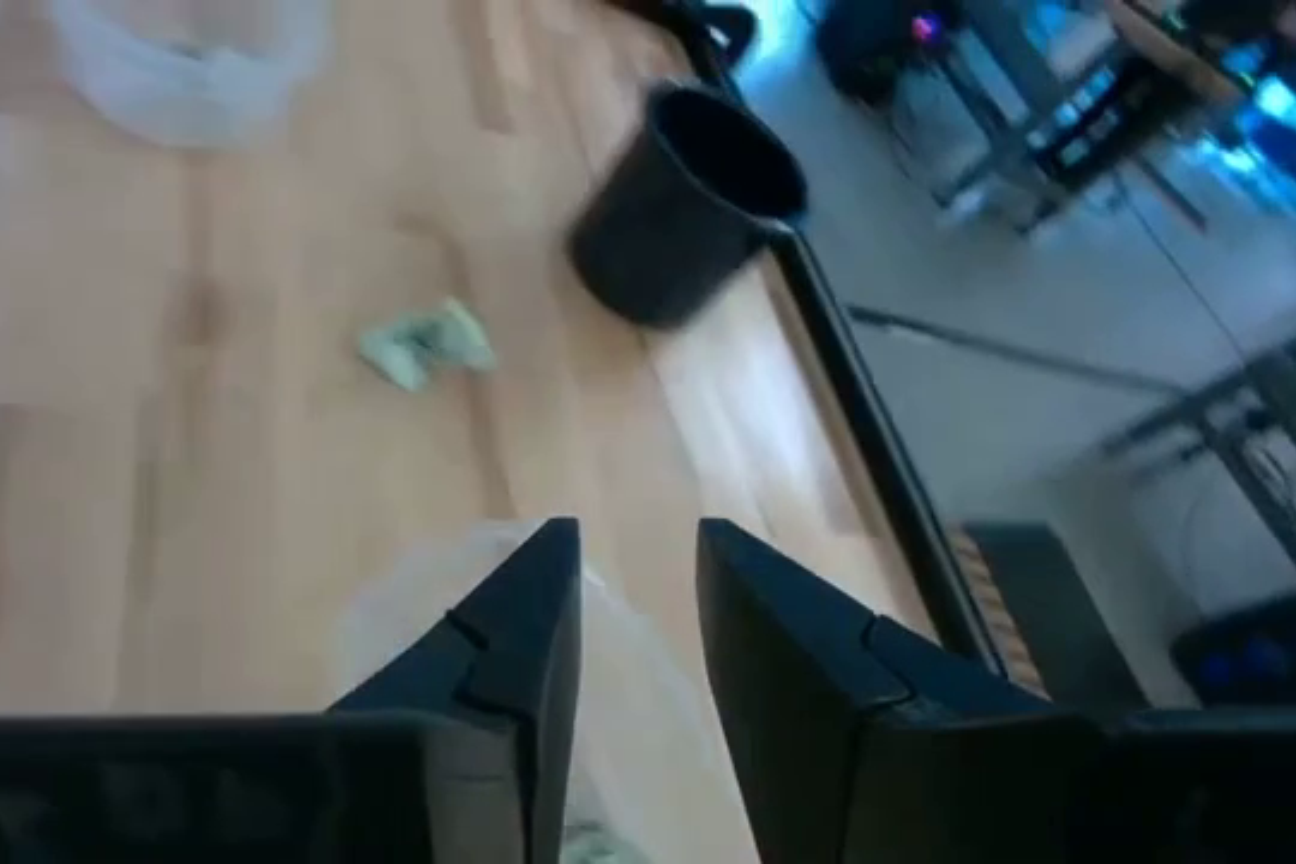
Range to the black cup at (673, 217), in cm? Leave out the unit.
35.9
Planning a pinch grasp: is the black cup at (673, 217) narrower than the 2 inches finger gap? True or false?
false
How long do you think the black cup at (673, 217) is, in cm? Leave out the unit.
12.5
